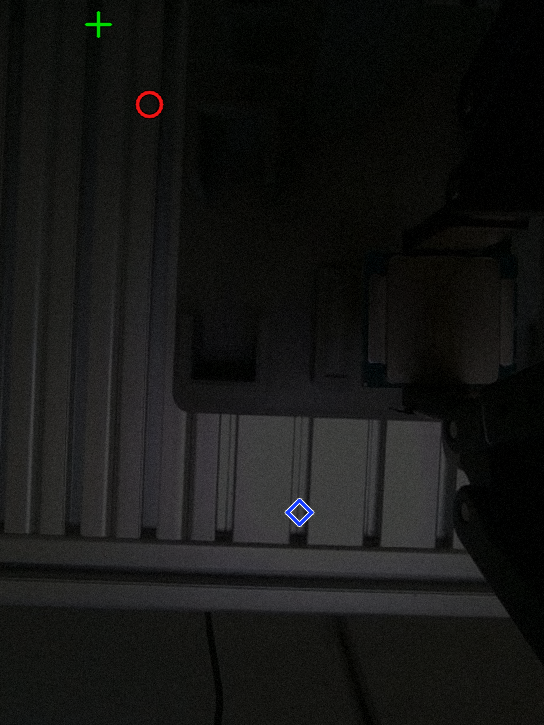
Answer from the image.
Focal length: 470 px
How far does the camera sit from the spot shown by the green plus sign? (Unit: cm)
24.1 cm
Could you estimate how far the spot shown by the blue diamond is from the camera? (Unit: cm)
25.1 cm
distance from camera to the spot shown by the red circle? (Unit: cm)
24.2 cm
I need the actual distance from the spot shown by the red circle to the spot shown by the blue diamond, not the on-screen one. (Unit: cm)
23.0 cm
